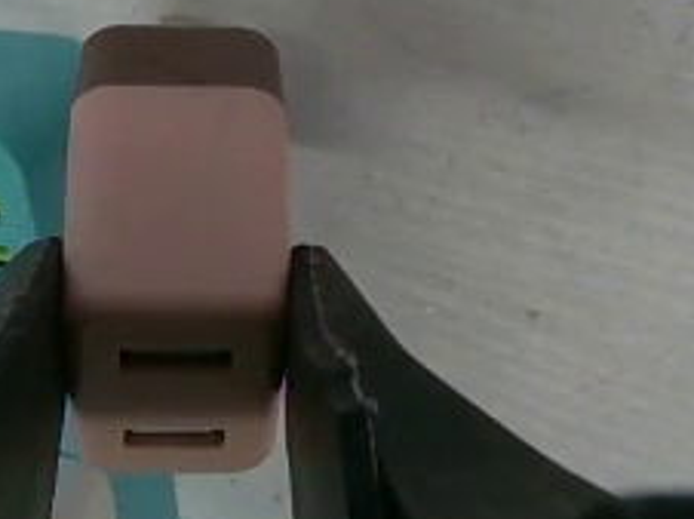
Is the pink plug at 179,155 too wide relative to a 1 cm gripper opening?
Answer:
Yes
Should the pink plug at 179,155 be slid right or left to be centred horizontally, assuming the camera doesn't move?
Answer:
Right
